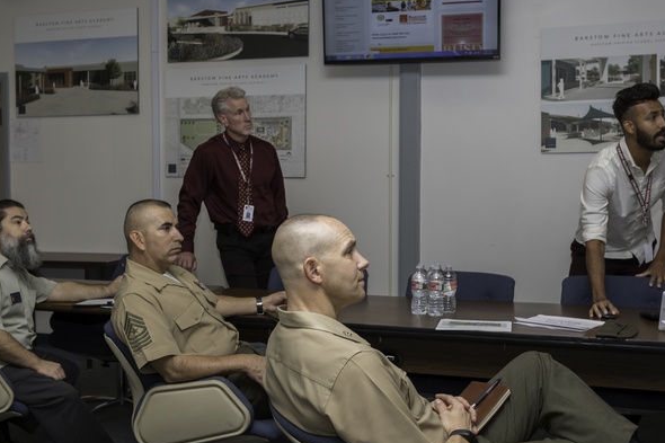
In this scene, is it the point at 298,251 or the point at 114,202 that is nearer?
the point at 298,251

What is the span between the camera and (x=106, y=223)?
6128 millimetres

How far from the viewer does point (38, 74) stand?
621cm

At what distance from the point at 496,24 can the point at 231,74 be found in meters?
1.88

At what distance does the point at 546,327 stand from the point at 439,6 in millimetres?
2739

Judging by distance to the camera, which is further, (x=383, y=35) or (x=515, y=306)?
(x=383, y=35)

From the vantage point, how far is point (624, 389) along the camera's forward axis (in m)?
3.09

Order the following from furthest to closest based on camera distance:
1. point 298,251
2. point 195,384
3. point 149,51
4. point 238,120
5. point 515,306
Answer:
point 149,51, point 238,120, point 515,306, point 195,384, point 298,251

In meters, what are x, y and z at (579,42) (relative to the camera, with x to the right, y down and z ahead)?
(1.54, -1.11, 5.00)

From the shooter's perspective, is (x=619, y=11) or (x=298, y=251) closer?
(x=298, y=251)

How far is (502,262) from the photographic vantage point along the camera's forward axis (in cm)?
526

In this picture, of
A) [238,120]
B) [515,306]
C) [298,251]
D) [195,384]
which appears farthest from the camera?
[238,120]

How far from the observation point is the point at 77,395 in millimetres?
3355

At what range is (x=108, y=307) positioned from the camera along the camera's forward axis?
3696 millimetres

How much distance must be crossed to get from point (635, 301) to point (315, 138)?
2.65m

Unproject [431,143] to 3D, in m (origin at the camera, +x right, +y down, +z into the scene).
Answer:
(0.66, -0.52, 5.35)

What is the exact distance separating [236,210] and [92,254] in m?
1.72

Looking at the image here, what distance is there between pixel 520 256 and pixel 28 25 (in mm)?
4082

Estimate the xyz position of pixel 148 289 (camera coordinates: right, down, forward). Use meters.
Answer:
(-0.68, 0.25, 3.00)

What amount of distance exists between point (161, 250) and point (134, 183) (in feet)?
9.87

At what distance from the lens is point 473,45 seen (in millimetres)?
5098

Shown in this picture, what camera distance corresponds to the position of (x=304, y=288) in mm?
2071

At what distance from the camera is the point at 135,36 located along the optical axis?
593cm
